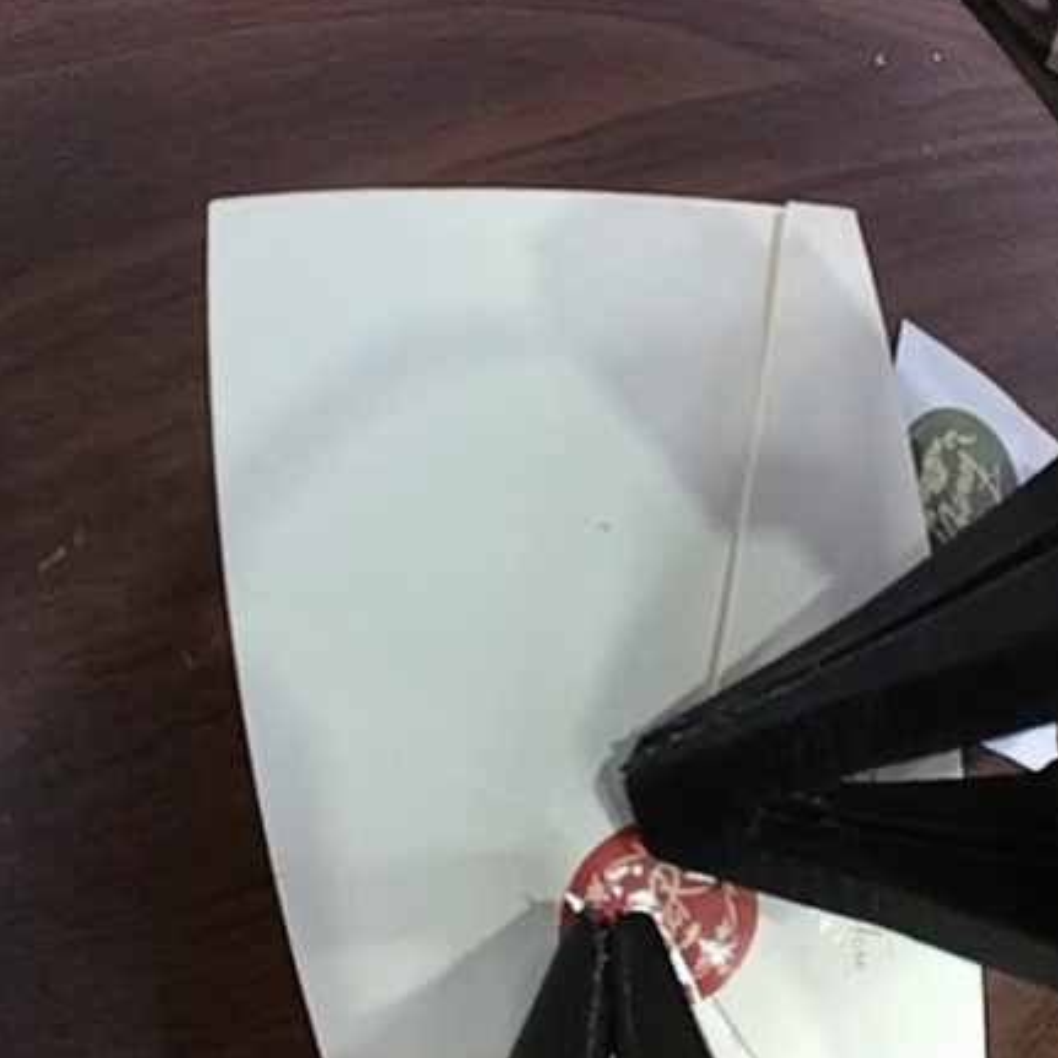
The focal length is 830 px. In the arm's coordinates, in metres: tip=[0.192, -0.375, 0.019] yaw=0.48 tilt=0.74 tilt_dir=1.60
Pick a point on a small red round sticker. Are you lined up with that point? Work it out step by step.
Small red round sticker: pixel (708, 921)
Going straight down, the gripper lands at: (579, 922)
Error right in the picture ≈ 0.019 m
Error up in the picture ≈ -0.001 m
Picture right, in the arm's axes = (cos(yaw), sin(yaw)) = (cos(0.48), sin(0.48)) = (0.887, 0.462)
Picture up, in the arm's axes = (-sin(yaw), cos(yaw)) = (-0.462, 0.887)
Move = error right × picture right + error up × picture up = 0.019 × (0.887, 0.462) + (-0.001) × (-0.462, 0.887) = (0.017, 0.008) m
Target = tip + move = (0.192, -0.375) + (0.017, 0.008) = (0.209, -0.367) m
Length of the move = √(0.017² + 0.008²) = 0.019 m
Lined up (within 0.02 m)? 0.019 < 0.02, so yes
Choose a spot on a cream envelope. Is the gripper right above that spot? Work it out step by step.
Cream envelope: pixel (560, 455)
Going straight down, the gripper lands at: (579, 922)
Error right in the picture ≈ -0.004 m
Error up in the picture ≈ 0.065 m
Picture right, in the arm's axes = (cos(yaw), sin(yaw)) = (cos(0.48), sin(0.48)) = (0.887, 0.462)
Picture up, in the arm's axes = (-sin(yaw), cos(yaw)) = (-0.462, 0.887)
Move = error right × picture right + error up × picture up = -0.004 × (0.887, 0.462) + 0.065 × (-0.462, 0.887) = (-0.034, 0.056) m
Target = tip + move = (0.192, -0.375) + (-0.034, 0.056) = (0.158, -0.319) m
Length of the move = √((-0.034)² + 0.056²) = 0.066 m
Lined up (within 0.02 m)? 0.066 ≥ 0.02, so no
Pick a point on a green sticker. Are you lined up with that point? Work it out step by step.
Green sticker: pixel (958, 455)
Going straight down, the gripper lands at: (579, 922)
Error right in the picture ≈ 0.073 m
Error up in the picture ≈ 0.075 m
Picture right, in the arm's axes = (cos(yaw), sin(yaw)) = (cos(0.48), sin(0.48)) = (0.887, 0.462)
Picture up, in the arm's axes = (-sin(yaw), cos(yaw)) = (-0.462, 0.887)
Move = error right × picture right + error up × picture up = 0.073 × (0.887, 0.462) + 0.075 × (-0.462, 0.887) = (0.030, 0.100) m
Target = tip + move = (0.192, -0.375) + (0.030, 0.100) = (0.222, -0.275) m
Length of the move = √(0.030² + 0.100²) = 0.104 m
Lined up (within 0.02 m)? 0.104 ≥ 0.02, so no
